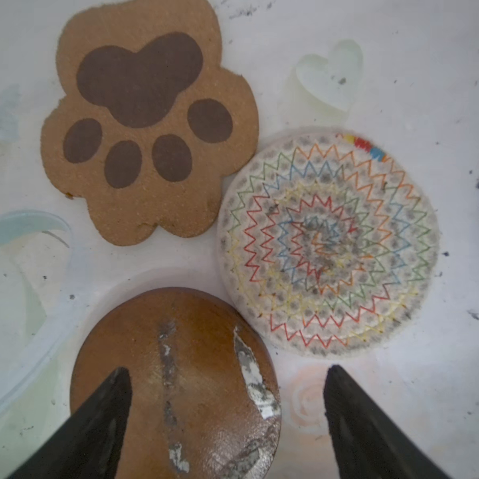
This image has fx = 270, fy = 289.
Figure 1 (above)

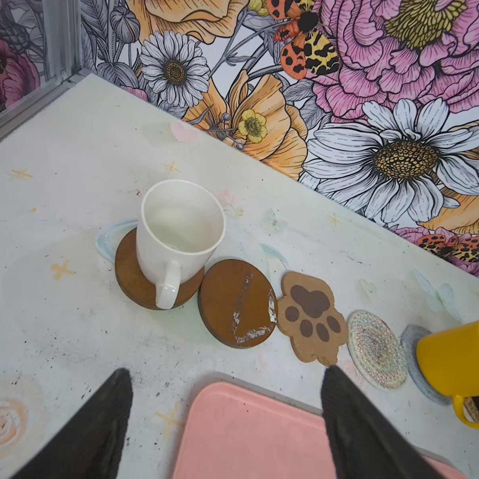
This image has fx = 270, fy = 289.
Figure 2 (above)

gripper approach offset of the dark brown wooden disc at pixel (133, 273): 0.195 m.
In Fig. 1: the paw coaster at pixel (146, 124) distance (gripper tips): 0.122 m.
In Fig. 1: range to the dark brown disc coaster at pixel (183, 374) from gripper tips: 0.051 m.
